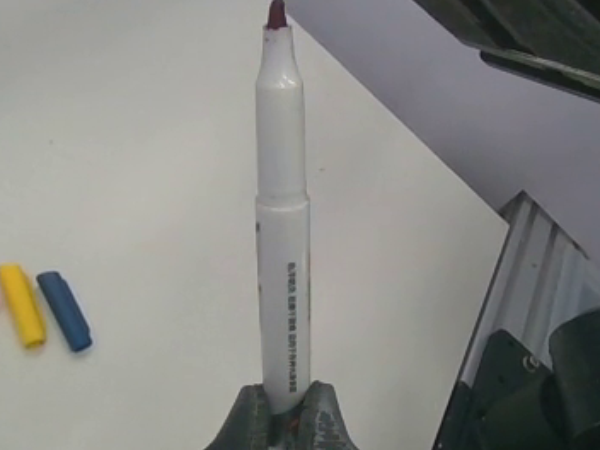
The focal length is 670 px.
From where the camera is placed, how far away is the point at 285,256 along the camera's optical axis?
4.66 inches

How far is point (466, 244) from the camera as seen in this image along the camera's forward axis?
57.1cm

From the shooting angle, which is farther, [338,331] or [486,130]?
[486,130]

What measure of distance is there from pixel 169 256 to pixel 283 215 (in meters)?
0.28

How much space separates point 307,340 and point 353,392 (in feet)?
0.96

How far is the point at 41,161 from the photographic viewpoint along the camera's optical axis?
378 millimetres

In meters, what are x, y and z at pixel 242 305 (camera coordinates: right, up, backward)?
(-0.034, -0.049, -0.397)

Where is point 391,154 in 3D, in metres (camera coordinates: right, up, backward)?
(0.079, 0.060, -0.581)

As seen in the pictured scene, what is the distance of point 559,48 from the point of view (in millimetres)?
121

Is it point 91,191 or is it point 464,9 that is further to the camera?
point 91,191

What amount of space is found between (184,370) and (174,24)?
0.28 metres

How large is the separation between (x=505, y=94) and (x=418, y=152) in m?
0.10

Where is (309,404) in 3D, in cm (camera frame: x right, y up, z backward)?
(0.2, -3.5, -12.7)

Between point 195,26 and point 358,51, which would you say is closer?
point 195,26

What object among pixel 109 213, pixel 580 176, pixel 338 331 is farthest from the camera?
pixel 580 176

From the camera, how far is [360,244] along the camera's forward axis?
0.49 metres

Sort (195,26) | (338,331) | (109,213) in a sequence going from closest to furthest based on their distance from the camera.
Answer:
(109,213), (338,331), (195,26)

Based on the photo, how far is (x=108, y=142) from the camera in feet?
1.35

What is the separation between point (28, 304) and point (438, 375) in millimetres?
277

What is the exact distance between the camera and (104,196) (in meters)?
0.39

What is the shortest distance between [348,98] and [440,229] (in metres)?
0.14

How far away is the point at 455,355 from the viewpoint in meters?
0.48

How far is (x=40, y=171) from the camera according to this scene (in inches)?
14.69
